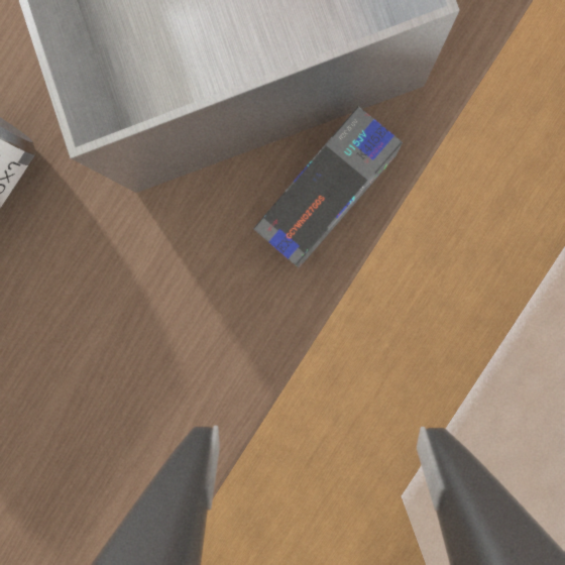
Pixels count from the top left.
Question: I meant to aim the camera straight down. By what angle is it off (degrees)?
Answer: Approx. 5 deg

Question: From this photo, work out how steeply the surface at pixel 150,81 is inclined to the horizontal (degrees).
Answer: Approx. 0 deg

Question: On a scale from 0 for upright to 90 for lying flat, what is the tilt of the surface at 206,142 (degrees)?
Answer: Approx. 0 deg

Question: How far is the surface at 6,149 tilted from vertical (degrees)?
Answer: Approx. 12 deg

